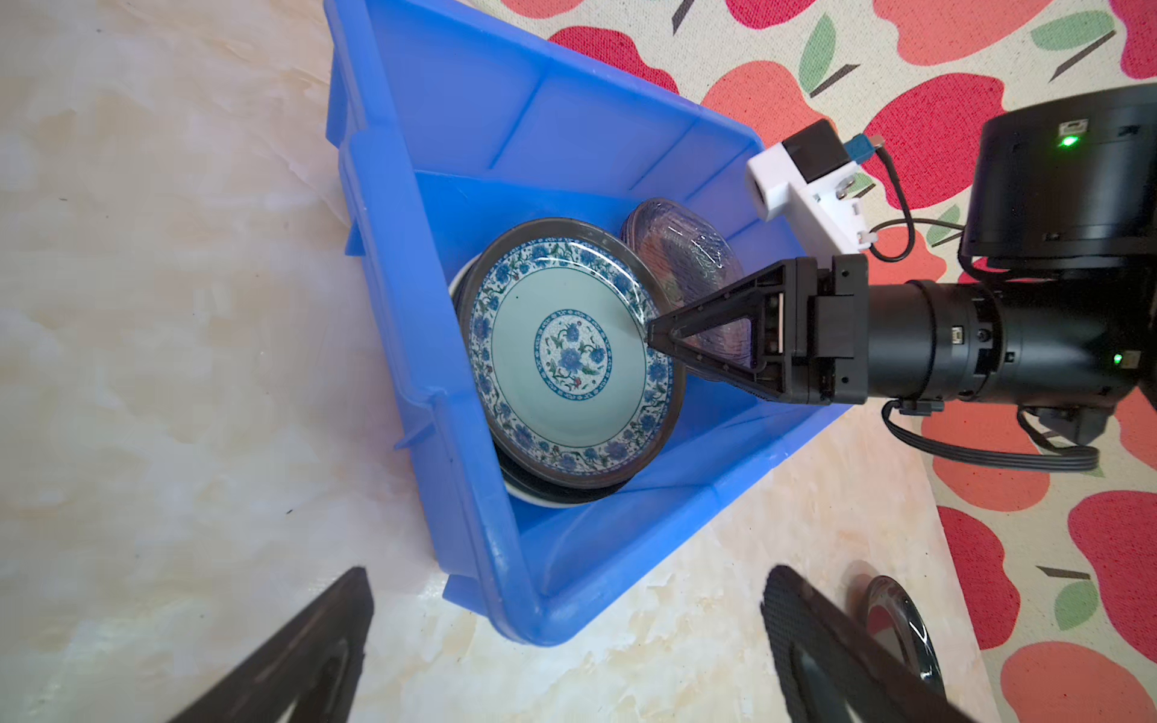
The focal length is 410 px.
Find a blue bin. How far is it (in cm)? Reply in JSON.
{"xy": [488, 131], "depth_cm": 24.6}
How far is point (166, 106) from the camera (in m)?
0.192
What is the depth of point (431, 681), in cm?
17.9
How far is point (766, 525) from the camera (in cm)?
35.8
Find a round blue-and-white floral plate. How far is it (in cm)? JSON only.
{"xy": [560, 299], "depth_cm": 25.2}
